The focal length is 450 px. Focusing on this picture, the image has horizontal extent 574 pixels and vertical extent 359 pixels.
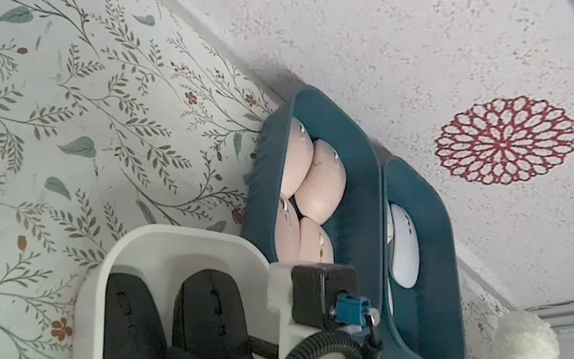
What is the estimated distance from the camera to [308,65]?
591 mm

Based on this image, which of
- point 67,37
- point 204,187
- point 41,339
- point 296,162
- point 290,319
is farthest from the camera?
point 296,162

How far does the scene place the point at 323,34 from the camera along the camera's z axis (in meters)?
0.55

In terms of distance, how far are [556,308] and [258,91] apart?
768 mm

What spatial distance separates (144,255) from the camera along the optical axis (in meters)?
0.35

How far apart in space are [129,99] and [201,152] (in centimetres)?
8.8

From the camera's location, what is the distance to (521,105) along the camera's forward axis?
597mm

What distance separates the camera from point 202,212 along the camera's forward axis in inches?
17.30

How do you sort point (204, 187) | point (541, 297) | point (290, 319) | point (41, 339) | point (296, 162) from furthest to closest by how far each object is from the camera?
point (541, 297), point (296, 162), point (204, 187), point (41, 339), point (290, 319)

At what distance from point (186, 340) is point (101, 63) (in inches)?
9.54

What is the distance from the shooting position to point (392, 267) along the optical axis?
0.63m

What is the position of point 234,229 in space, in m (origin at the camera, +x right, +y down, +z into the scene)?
(-0.056, 0.046, 0.462)

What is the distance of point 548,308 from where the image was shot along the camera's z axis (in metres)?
0.97

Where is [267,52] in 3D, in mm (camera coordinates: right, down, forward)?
(-30, -158, 583)

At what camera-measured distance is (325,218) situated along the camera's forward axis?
1.799 ft

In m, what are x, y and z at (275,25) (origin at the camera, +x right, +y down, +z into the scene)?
(-0.017, -0.180, 0.548)

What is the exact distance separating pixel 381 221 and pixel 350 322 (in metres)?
0.30

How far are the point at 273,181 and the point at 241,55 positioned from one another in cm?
21.0

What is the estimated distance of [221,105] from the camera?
1.653ft

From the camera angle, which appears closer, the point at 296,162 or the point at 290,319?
the point at 290,319

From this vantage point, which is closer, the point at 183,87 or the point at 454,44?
the point at 183,87

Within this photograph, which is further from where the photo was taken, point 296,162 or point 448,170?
point 448,170

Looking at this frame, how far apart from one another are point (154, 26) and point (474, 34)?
362 mm
